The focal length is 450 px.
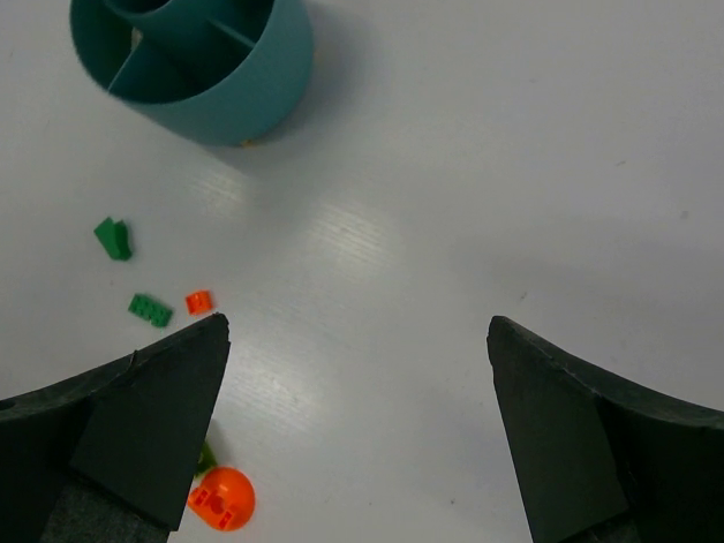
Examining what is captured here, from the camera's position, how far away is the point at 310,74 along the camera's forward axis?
0.350 m

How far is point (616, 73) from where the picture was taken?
1.030 ft

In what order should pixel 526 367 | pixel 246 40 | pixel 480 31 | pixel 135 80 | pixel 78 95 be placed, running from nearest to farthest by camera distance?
pixel 526 367 < pixel 246 40 < pixel 135 80 < pixel 480 31 < pixel 78 95

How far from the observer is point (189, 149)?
37.9 cm

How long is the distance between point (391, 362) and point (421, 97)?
7.88 inches

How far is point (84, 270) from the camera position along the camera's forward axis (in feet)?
1.278

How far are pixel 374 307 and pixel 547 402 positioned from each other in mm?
240

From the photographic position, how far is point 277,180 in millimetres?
360

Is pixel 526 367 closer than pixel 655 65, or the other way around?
pixel 526 367

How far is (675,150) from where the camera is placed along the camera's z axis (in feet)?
0.990

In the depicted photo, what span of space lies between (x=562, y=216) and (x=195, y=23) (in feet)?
0.884

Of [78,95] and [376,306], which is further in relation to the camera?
[78,95]

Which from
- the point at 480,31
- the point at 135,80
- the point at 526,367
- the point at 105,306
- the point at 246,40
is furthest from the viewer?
the point at 105,306

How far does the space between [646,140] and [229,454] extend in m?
0.380

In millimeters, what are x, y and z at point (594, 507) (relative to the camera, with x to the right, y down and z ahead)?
(40, 41, 77)

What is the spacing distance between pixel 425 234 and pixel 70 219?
1.013 feet

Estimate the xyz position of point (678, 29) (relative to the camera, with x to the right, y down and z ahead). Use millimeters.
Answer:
(222, -170, 307)

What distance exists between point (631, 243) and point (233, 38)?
291mm

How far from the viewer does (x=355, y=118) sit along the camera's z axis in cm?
35.1

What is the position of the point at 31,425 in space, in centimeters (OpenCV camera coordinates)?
(-4.8, 2.3, 6.7)

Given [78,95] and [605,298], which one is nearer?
[605,298]

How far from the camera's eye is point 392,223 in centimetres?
33.8

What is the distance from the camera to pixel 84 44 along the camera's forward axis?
0.301 m
